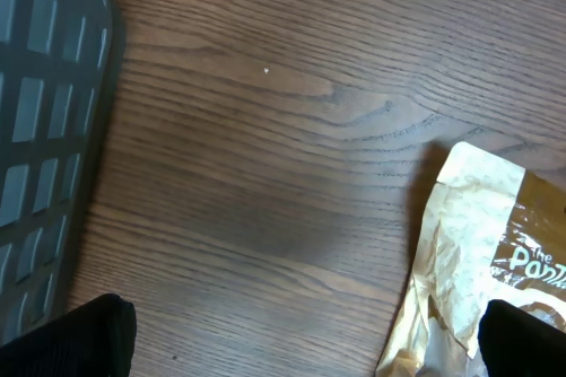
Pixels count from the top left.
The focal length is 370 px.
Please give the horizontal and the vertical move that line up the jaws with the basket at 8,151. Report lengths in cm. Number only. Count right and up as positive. -12, 2
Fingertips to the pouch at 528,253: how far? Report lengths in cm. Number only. 16
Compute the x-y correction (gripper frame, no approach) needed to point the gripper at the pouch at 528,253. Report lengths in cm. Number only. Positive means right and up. 12, -5
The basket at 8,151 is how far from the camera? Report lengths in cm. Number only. 15
